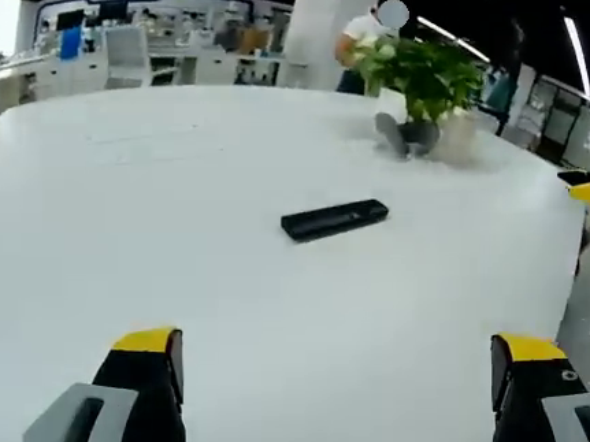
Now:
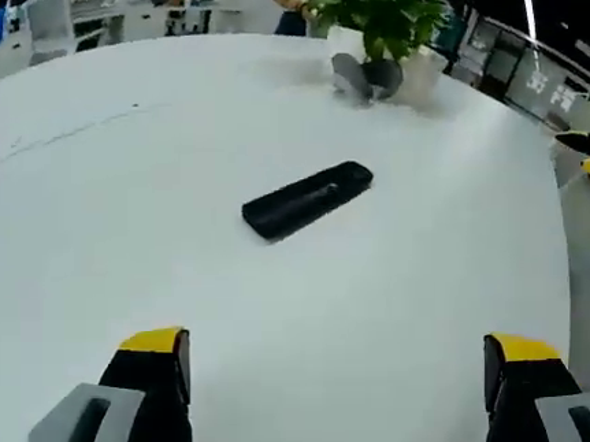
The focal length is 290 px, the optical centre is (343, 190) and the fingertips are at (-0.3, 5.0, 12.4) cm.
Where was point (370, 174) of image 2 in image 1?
[386, 210]
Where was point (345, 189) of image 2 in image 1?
[364, 217]
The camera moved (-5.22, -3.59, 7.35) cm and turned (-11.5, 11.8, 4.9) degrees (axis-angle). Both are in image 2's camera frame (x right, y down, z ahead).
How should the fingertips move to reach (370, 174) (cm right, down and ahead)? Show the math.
Same point in image 1: (386, 210)
Lens distortion: small
Without the rotation = (386, 210) rotated by (11.5, -11.8, -4.9) degrees = (325, 150)
Disparity in x = 325 - 370 = -45 px
Pixels from centre = 325 - 343 = -18 px
Depth = (focal length * move right - pixels from centre * move ahead) / disparity = (290 * (-5.22) - (-18) * 7.35) / (-45) = (-1513.8 - (-132.3)) / (-45) = -1381.5 / (-45) = 30.7 cm
Right of the camera = (x - centre x) * depth / focal length = (370 - 343) * 30.7 / 290 = 2.9 cm
Down from the camera = (y - centre y) * depth / focal length = (174 - 190) * 30.7 / 290 = -1.7 cm
Offset = (right, down, depth) - fingertips = (2.9, -1.7, 30.7) - (-0.3, 5.0, 12.4) = (3.2, -6.7, 18.3) cm
Between the fingers? no
